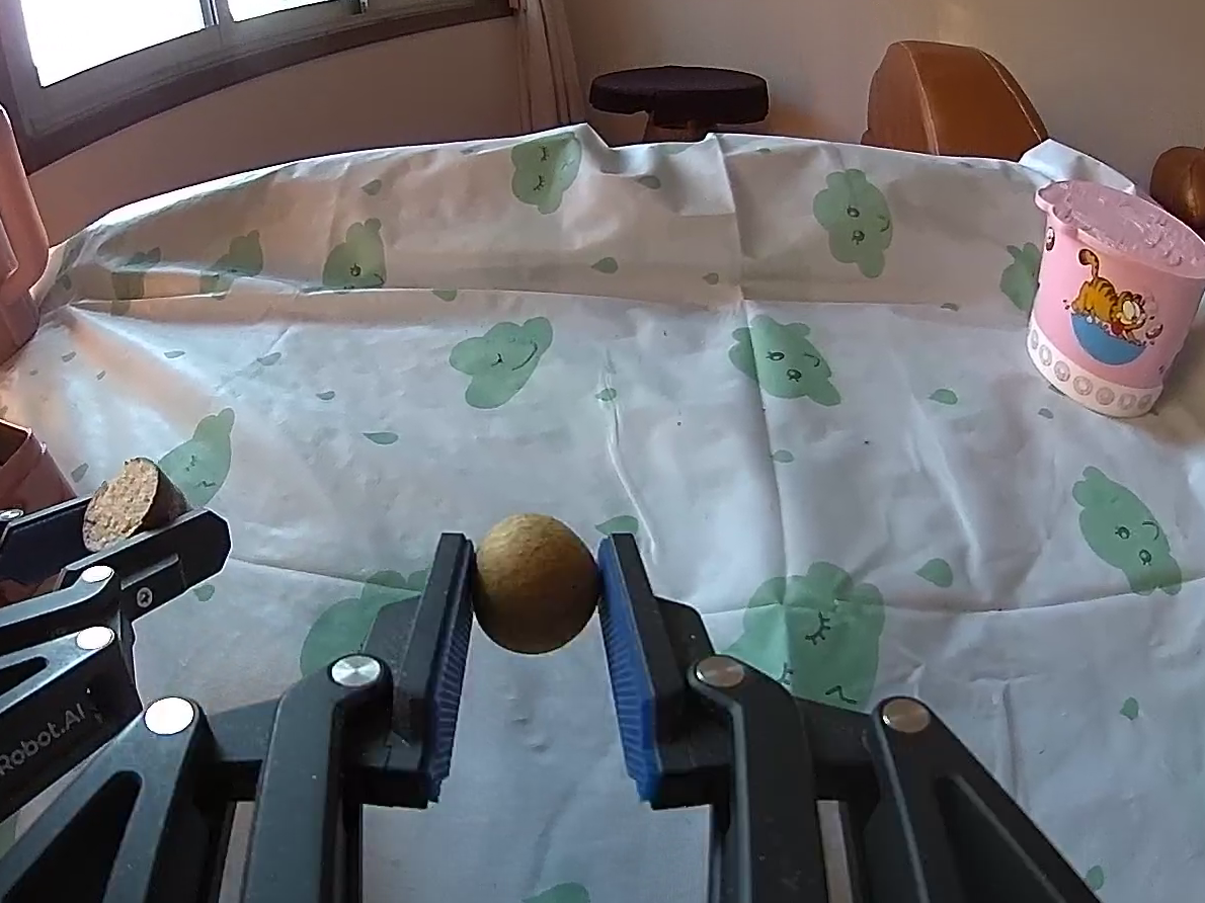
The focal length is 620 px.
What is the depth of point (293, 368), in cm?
29.3
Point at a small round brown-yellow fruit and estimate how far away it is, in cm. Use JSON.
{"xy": [536, 596], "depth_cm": 10.6}
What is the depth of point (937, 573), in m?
0.15
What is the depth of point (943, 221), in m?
0.28
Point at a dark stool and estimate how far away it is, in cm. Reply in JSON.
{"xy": [675, 90], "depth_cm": 170.7}
